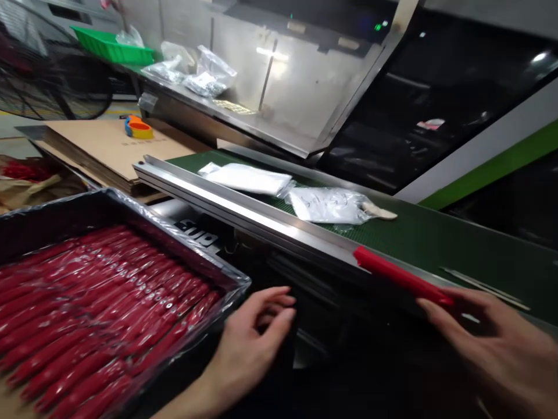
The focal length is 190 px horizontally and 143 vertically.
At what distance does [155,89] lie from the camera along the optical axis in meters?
0.947

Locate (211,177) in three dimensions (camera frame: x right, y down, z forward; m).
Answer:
(-0.185, -0.118, 0.513)

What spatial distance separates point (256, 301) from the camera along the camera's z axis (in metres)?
0.220

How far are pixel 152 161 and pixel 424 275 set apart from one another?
768 mm

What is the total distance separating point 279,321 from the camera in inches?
8.29

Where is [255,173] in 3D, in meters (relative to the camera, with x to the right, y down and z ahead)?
(-0.072, -0.148, 0.569)

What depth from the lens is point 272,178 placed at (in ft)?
1.829

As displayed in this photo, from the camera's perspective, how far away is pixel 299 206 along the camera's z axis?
0.492m

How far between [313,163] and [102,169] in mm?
771

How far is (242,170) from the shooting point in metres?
0.575

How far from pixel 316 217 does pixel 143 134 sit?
2.865 feet

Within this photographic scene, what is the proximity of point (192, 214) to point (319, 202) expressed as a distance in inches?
18.70

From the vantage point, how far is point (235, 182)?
1.677 feet

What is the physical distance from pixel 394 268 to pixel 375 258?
0.026m

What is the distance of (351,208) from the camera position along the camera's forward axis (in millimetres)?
502

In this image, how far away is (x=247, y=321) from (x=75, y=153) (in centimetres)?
100.6

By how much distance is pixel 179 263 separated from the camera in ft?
1.762

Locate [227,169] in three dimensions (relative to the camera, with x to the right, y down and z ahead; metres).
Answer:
(-0.156, -0.159, 0.560)
